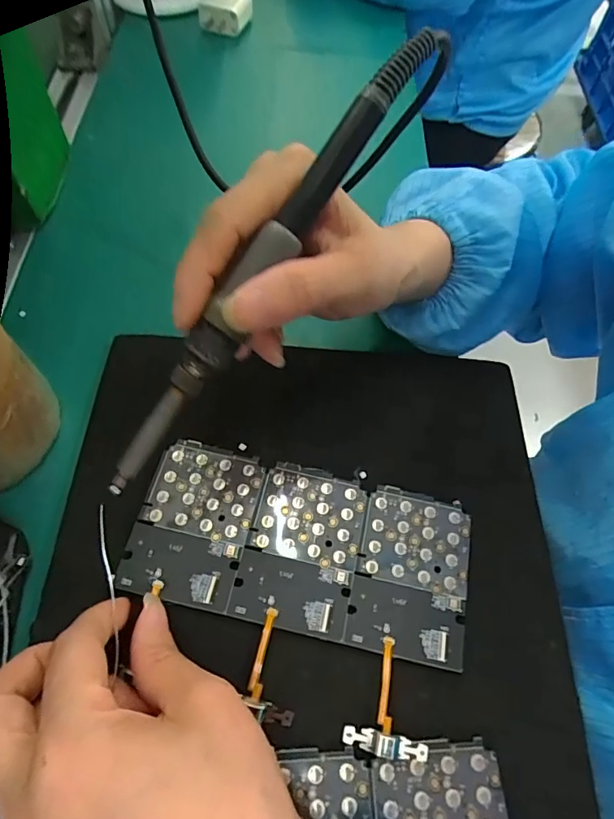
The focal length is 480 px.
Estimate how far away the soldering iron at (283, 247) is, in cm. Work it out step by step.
Edge pixels: (446, 32), (110, 484)
True size across the line of sight ~ 21.7 cm
Apparent size = sqrt((446 - 110)**2 + (484 - 32)**2) = 563 px
Distance from the camera = focal length * true size / apparent size = 480 * 21.7 / 563 = 18.5 cm
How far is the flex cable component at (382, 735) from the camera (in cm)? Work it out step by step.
Edge pixels: (387, 636), (386, 761)
True size across the line of sight ~ 5.5 cm
Apparent size = sqrt((387 - 386)**2 + (761 - 636)**2) = 125 px
Distance from the camera = focal length * true size / apparent size = 480 * 5.5 / 125 = 21.1 cm
